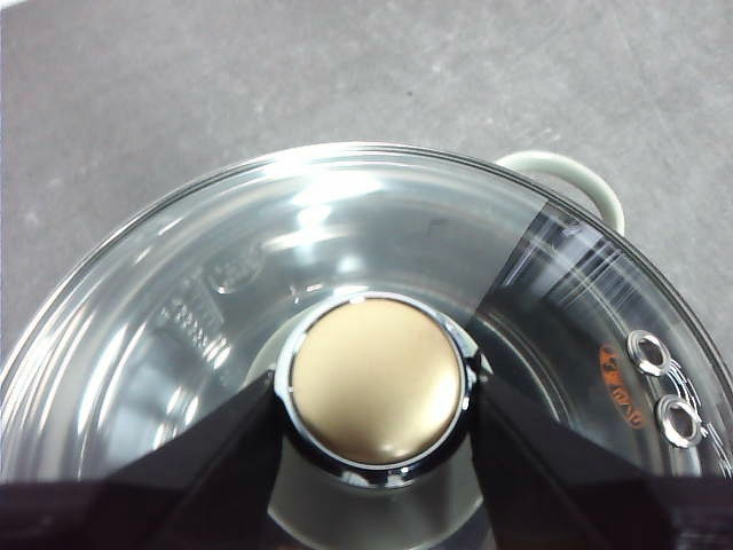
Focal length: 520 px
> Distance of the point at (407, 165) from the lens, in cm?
22.4
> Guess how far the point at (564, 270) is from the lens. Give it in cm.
21.5
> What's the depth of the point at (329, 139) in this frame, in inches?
16.2
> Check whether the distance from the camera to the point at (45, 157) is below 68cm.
yes
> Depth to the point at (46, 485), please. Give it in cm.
5.6
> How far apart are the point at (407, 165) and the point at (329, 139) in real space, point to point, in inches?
8.0
